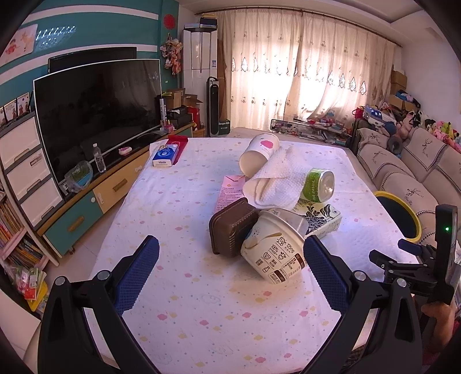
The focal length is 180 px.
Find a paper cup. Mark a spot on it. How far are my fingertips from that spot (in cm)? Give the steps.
Where the fingertips would meet: pixel (228, 235), depth ~ 13.1 cm
Paper cup: pixel (263, 146), depth ~ 30.1 cm
Forward = object depth - fingertip depth = 30.1 - 13.1 = 17.0 cm
Right of the fingertips ~ 6.0 cm
Down from the fingertips ~ -11.1 cm
Total distance = sqrt(forward**2 + right**2 + down**2) = sqrt(17.0**2 + 6.0**2 + (-11.1)**2) = 21.2 cm
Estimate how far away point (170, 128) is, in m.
1.799
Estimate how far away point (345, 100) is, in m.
2.114
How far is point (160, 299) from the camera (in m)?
0.177
